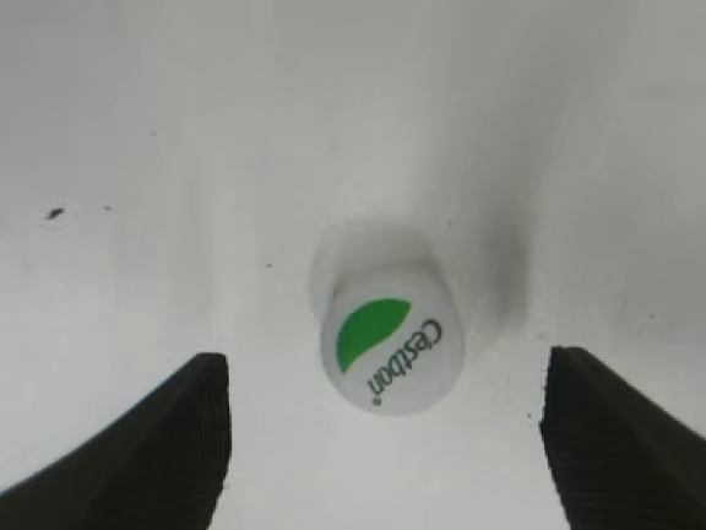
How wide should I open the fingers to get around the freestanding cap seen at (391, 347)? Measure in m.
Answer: 0.030 metres
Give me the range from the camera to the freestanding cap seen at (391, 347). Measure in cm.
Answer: 12.2 centimetres
